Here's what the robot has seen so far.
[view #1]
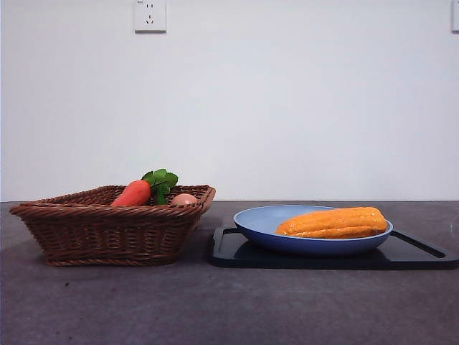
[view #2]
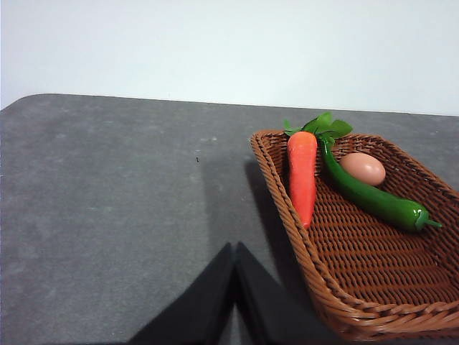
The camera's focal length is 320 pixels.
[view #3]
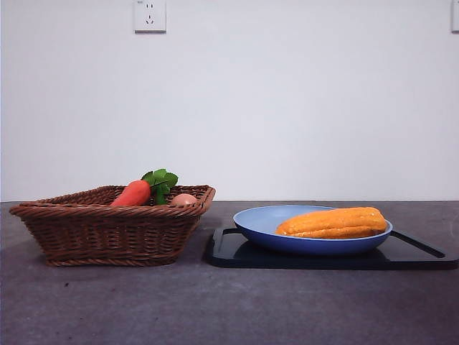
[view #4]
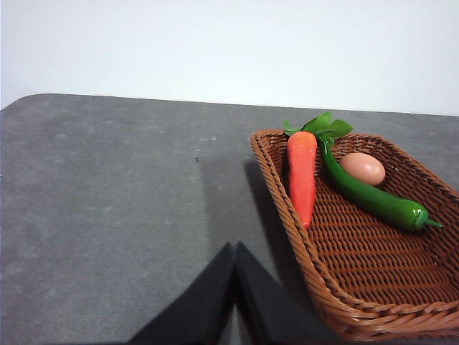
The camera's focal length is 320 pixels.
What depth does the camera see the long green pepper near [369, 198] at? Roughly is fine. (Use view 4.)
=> 37 centimetres
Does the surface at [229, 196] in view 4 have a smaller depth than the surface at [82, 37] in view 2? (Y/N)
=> Y
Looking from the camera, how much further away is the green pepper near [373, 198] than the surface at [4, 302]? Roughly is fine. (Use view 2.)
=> 12 centimetres
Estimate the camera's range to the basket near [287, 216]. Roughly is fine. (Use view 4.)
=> 27 centimetres
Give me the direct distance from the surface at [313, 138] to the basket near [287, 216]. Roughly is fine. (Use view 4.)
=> 16 centimetres
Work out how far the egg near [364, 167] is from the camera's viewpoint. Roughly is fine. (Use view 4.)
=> 41 centimetres
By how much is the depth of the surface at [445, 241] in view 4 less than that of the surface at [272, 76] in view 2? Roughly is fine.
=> 40 centimetres
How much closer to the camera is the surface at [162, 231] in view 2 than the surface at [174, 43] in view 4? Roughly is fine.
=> 32 centimetres
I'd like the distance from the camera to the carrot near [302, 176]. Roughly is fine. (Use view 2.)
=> 37 centimetres
